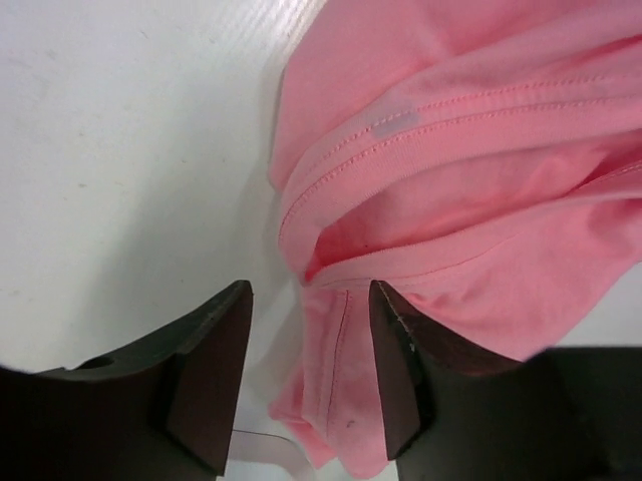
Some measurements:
depth at pixel (621, 191) - 15.0 cm
pixel (195, 275) distance from lens - 18.4 cm
less depth (pixel (512, 320) vs pixel (22, 350)) - Pixel (512, 320)
pixel (62, 74) z distance from camera - 14.9 cm
pixel (423, 72) z distance from camera - 13.0 cm
distance camera to pixel (16, 82) - 14.8 cm
